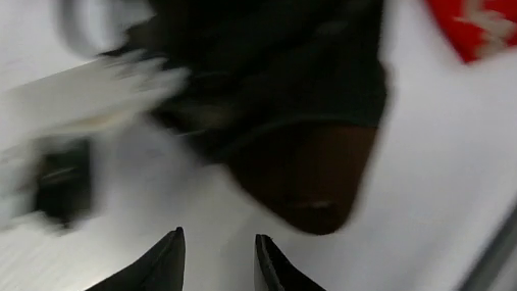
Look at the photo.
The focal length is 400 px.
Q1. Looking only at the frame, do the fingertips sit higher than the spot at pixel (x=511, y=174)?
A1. No

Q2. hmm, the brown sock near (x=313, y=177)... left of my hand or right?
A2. Right

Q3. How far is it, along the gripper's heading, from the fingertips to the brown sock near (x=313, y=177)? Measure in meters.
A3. 0.057 m

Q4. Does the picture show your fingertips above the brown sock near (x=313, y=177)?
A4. No

